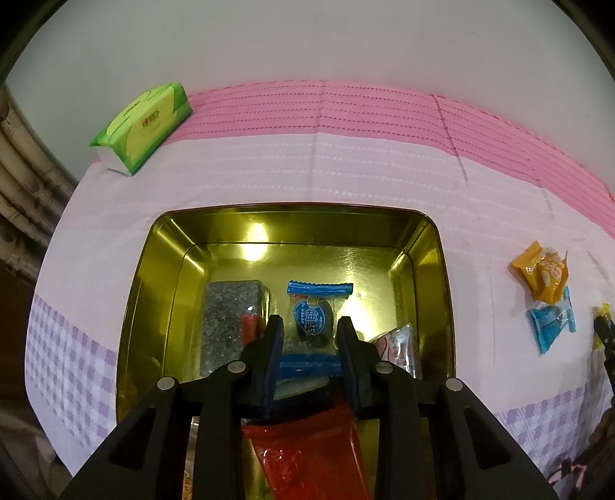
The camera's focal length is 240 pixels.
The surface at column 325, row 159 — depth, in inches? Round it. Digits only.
8
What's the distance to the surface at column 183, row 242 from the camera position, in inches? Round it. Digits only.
6
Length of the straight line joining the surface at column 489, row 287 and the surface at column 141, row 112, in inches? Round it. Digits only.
16
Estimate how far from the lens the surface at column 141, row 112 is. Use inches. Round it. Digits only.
8
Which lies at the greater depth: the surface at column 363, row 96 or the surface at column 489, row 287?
surface at column 363, row 96
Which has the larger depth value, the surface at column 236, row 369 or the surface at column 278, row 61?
surface at column 278, row 61
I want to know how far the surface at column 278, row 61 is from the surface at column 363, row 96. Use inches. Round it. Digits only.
5
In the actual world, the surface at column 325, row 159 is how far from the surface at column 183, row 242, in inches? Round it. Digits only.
6
